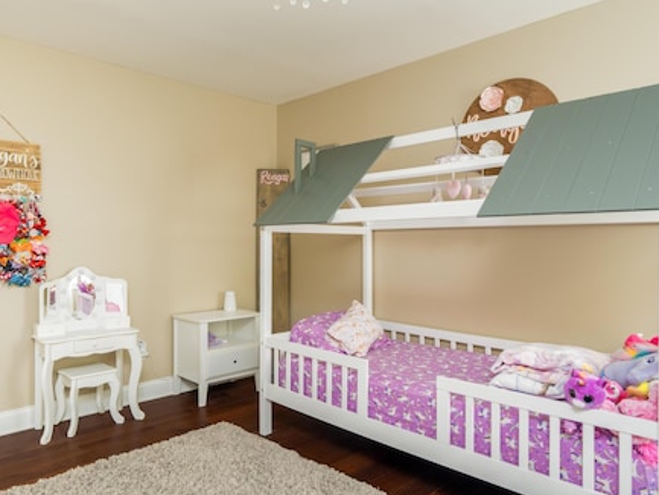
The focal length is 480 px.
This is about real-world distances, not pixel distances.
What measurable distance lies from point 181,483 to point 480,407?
1.48 metres

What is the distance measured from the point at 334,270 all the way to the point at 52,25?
103 inches

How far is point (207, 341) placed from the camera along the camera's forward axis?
367cm

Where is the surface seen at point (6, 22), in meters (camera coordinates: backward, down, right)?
(-2.72, -1.35, -1.94)

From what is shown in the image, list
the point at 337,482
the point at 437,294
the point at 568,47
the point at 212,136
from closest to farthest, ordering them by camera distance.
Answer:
the point at 337,482
the point at 568,47
the point at 437,294
the point at 212,136

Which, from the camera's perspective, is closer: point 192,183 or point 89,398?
point 89,398

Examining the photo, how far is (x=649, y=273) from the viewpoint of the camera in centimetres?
253

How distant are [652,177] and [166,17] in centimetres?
254

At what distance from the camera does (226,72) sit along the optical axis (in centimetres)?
363

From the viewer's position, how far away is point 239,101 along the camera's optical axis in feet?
14.0

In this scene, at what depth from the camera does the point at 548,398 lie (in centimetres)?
197

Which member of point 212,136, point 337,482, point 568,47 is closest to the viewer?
point 337,482

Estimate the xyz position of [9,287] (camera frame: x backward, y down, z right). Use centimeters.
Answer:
(-294, 26, -208)

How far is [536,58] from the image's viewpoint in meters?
2.92

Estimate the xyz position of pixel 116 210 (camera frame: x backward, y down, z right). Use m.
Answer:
(-3.44, -0.27, -1.60)

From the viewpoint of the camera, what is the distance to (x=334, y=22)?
283cm

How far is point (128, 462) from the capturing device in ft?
8.25

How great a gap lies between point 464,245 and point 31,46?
3.16m

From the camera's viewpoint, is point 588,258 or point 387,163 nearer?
point 588,258

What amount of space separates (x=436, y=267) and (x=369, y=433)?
130cm

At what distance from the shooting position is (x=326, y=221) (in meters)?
2.68

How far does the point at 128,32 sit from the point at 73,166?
995 mm

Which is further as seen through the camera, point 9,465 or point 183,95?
point 183,95
